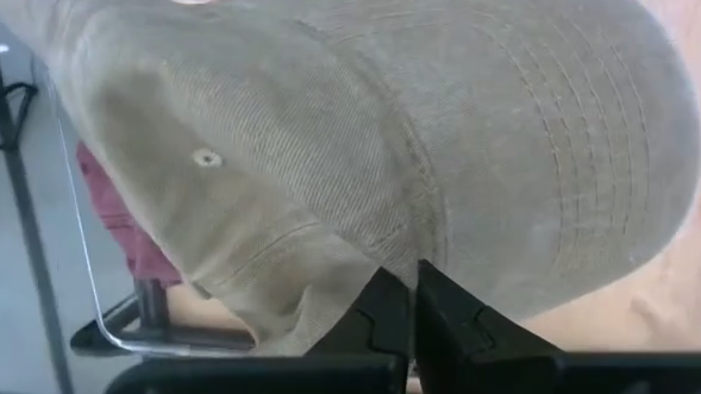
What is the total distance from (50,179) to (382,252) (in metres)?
1.641

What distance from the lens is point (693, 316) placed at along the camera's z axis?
32.5 centimetres

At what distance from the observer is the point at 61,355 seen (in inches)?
62.19

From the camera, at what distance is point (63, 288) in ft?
4.862

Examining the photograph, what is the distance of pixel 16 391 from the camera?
66.19 inches

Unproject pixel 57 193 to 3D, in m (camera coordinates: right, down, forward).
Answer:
(-1.024, -0.012, 1.376)

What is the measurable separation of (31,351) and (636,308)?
2.077 m

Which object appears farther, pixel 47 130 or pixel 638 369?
pixel 47 130

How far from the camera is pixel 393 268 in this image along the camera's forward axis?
98 mm

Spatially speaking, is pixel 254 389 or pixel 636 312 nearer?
pixel 254 389

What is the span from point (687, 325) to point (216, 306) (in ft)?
1.458

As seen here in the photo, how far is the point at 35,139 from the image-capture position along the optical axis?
4.379 ft

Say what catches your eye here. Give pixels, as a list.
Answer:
- clear bin (98, 330)

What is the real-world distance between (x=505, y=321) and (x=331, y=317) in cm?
6.1

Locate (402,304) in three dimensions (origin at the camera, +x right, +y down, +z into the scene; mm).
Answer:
(11, 21, 77)

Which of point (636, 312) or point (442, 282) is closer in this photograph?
point (442, 282)

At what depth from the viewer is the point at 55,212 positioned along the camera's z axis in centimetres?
139.9

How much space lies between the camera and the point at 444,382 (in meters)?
0.069
